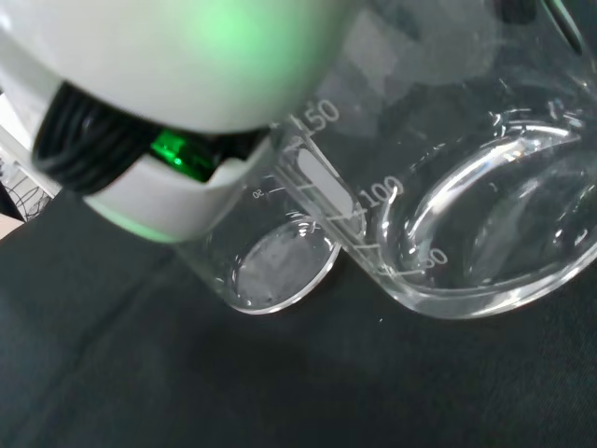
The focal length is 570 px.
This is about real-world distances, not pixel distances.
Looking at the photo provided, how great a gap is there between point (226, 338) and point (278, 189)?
0.236 ft

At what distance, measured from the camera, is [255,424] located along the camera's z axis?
0.203 m

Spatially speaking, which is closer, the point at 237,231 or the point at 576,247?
the point at 576,247

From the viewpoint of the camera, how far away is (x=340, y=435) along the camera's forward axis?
0.182 metres

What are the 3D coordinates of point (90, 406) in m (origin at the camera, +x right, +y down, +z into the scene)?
(-0.095, 0.082, 0.261)

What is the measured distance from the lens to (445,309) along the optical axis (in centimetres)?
19.1

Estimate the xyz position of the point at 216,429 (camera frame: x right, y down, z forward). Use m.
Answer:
(-0.031, 0.075, 0.211)

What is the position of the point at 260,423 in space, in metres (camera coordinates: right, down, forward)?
(-0.014, 0.070, 0.202)

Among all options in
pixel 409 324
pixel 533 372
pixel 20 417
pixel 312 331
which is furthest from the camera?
pixel 20 417

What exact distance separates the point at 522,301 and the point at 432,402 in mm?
43

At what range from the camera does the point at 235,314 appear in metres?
0.252

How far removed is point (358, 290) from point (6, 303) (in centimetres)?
28.0

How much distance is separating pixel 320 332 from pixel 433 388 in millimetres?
54

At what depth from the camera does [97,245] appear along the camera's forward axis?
1.238 feet

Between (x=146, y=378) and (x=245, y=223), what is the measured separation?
8.2 cm

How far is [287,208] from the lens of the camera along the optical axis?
0.886 feet

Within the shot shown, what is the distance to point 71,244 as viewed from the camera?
40.2 centimetres

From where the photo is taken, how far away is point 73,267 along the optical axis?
374 millimetres

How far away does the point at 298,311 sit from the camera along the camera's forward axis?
23.2 cm

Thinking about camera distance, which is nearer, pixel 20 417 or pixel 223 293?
pixel 223 293

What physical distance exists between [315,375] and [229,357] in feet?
0.152

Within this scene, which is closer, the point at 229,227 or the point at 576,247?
the point at 576,247

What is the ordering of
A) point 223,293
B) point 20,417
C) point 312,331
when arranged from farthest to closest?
point 20,417 > point 223,293 > point 312,331
